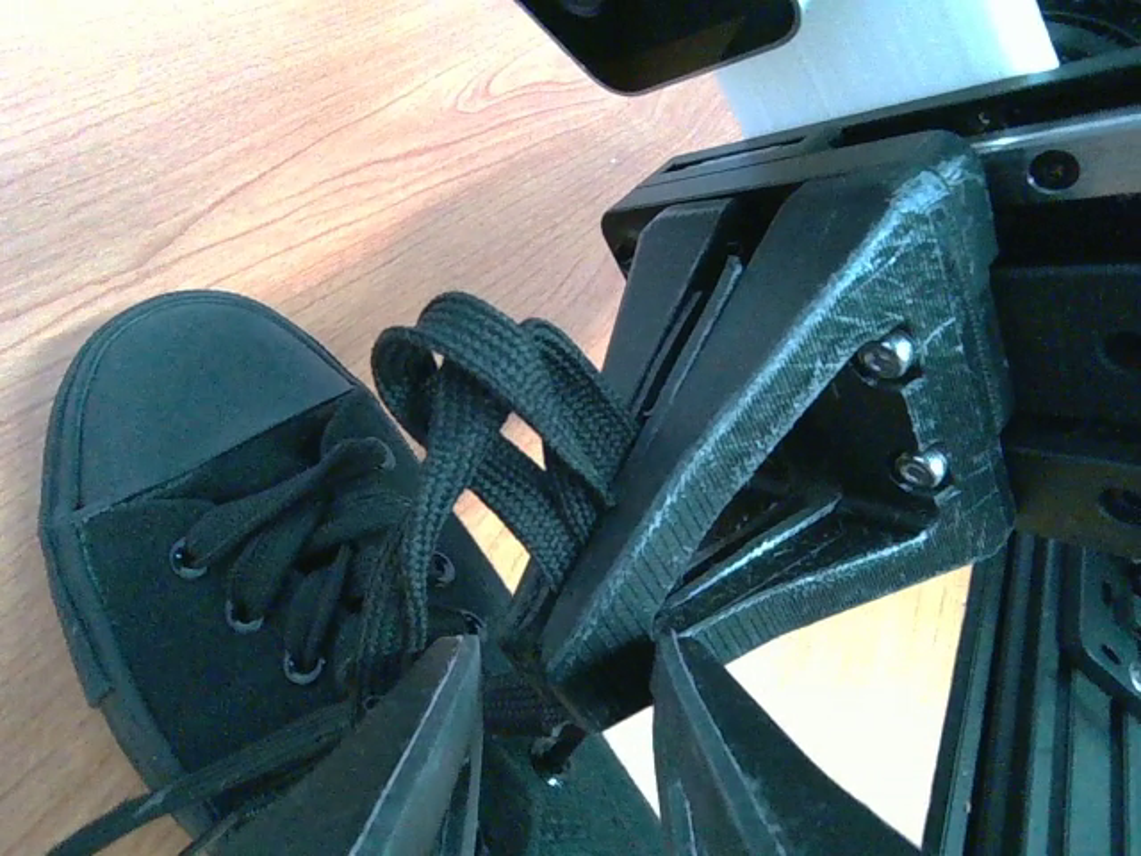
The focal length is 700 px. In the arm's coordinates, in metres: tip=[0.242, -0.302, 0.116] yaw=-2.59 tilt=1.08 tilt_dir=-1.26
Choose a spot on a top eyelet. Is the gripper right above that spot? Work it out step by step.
Top eyelet: at (180, 560)
Where the gripper would land: (569, 682)
Offset right in the picture ~ -0.058 m
Offset up in the picture ~ 0.033 m
Picture right, in the arm's axes = (cos(yaw), sin(yaw)) = (cos(-2.59), sin(-2.59)) = (-0.852, -0.524)
Picture up, in the arm's axes = (-sin(yaw), cos(yaw)) = (0.524, -0.852)
Move = offset right * picture right + offset up * picture up = -0.058 * (-0.852, -0.524) + 0.033 * (0.524, -0.852) = (0.067, 0.002) m
Target = tip + move = (0.242, -0.302) + (0.067, 0.002) = (0.309, -0.300) m
Distance to move = sqrt(0.067**2 + 0.002**2) = 0.067 m
Lined up (within 0.02 m)? 0.067 >= 0.02, so no
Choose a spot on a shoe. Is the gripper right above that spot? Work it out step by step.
Shoe: at (259, 557)
Where the gripper would land: (569, 682)
Offset right in the picture ~ -0.044 m
Offset up in the picture ~ 0.034 m
Picture right, in the arm's axes = (cos(yaw), sin(yaw)) = (cos(-2.59), sin(-2.59)) = (-0.852, -0.524)
Picture up, in the arm's axes = (-sin(yaw), cos(yaw)) = (0.524, -0.852)
Move = offset right * picture right + offset up * picture up = -0.044 * (-0.852, -0.524) + 0.034 * (0.524, -0.852) = (0.055, -0.006) m
Target = tip + move = (0.242, -0.302) + (0.055, -0.006) = (0.297, -0.308) m
Distance to move = sqrt(0.055**2 + (-0.006)**2) = 0.055 m
Lined up (within 0.02 m)? 0.055 >= 0.02, so no
